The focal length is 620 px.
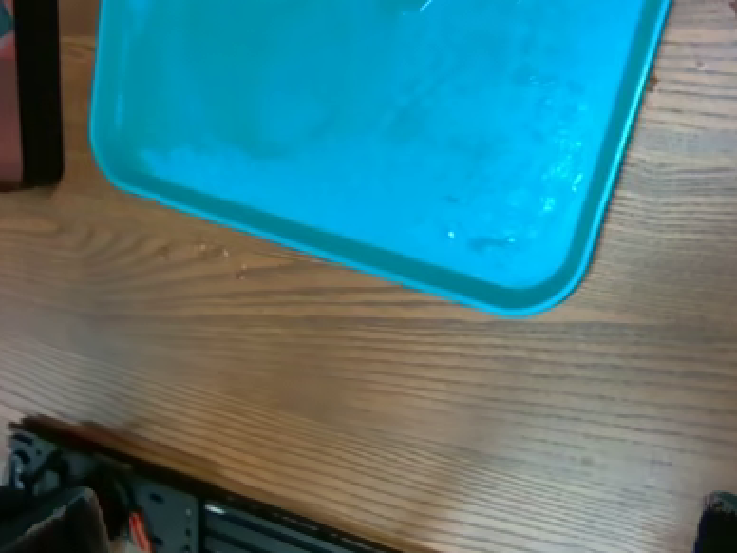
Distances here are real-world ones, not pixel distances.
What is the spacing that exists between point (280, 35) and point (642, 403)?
1.132 feet

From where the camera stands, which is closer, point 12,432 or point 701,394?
point 701,394

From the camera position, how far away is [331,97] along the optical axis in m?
0.429

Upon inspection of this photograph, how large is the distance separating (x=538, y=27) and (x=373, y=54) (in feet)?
0.356

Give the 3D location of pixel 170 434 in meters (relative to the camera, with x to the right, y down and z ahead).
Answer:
(-0.171, 0.137, 0.537)

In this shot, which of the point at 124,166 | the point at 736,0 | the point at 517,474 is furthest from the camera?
the point at 124,166

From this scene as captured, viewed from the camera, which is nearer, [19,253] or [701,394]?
[701,394]

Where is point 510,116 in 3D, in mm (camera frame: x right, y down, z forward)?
(87, -97, 376)

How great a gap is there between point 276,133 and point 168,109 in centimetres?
10.5

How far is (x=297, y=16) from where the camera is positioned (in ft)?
1.426

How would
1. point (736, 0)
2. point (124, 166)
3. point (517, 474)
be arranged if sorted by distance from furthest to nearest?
point (124, 166) > point (517, 474) > point (736, 0)

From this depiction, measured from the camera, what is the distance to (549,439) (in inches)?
15.24

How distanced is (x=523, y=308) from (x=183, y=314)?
28.4 cm

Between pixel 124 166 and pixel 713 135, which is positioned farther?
pixel 124 166

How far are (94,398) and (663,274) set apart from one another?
493 millimetres

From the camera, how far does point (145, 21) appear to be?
496 mm

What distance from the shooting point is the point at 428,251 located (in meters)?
0.409

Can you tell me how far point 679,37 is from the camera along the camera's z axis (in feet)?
1.089

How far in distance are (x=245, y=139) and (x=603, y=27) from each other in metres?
0.256

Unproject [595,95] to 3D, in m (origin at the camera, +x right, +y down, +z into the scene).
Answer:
(0.131, -0.104, 0.352)

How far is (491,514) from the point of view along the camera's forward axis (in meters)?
0.411

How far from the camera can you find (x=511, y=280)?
1.270 ft

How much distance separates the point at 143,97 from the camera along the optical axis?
506mm
